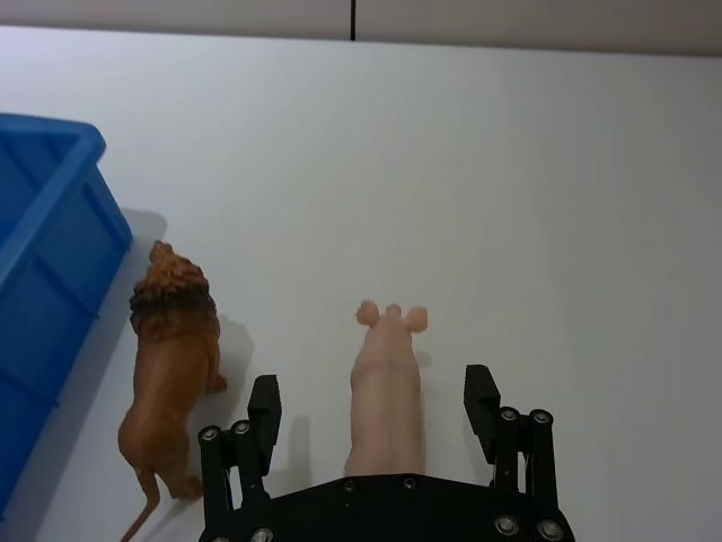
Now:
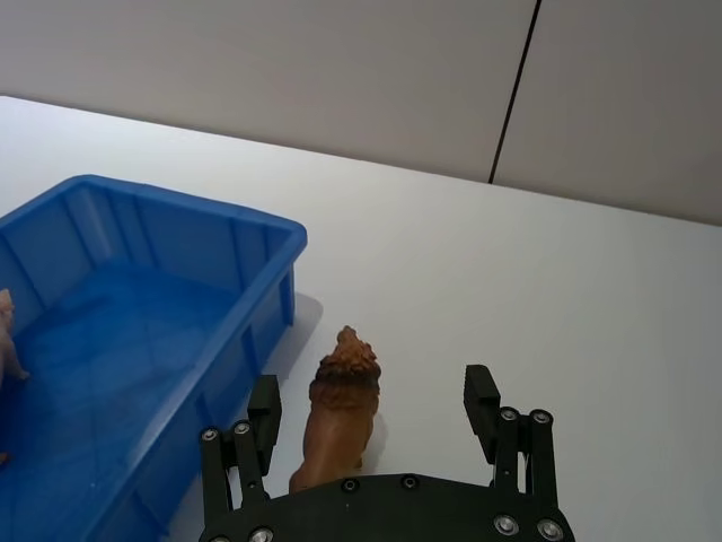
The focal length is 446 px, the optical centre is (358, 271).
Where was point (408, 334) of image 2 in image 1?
[268, 231]
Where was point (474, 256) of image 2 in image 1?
[336, 129]
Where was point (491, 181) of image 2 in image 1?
[353, 37]
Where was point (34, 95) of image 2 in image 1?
out of view
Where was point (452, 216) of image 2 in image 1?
[310, 86]
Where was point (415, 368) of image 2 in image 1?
[278, 268]
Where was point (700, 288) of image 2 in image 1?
[569, 123]
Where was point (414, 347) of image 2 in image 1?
[275, 244]
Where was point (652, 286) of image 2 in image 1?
[524, 129]
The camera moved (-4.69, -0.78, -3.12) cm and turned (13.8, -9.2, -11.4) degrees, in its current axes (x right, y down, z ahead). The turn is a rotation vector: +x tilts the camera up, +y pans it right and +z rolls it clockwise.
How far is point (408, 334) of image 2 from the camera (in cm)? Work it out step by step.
In image 1: (268, 231)
Lens distortion: small
Without the rotation = (268, 231) rotated by (-13.8, 9.2, 11.4) degrees = (339, 329)
Disparity in x = 339 - 408 = -69 px
Pixels from centre = 339 - 358 = -19 px
Depth = (focal length · move right - pixels from centre · move ahead) / disparity = (446 · (-4.69) - (-19) · (-3.12)) / (-69) = (-2091.74 - 59.28) / (-69) = -2151.02 / (-69) = 31.2 cm
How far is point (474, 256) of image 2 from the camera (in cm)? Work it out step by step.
In image 1: (336, 129)
Lens distortion: small
Without the rotation = (336, 129) rotated by (-13.8, 9.2, 11.4) degrees = (424, 245)
Disparity in x = 424 - 474 = -50 px
Pixels from centre = 424 - 358 = 66 px
Depth = (focal length · move right - pixels from centre · move ahead) / disparity = (446 · (-4.69) - 66 · (-3.12)) / (-50) = (-2091.74 - (-205.92)) / (-50) = -1885.82 / (-50) = 37.7 cm
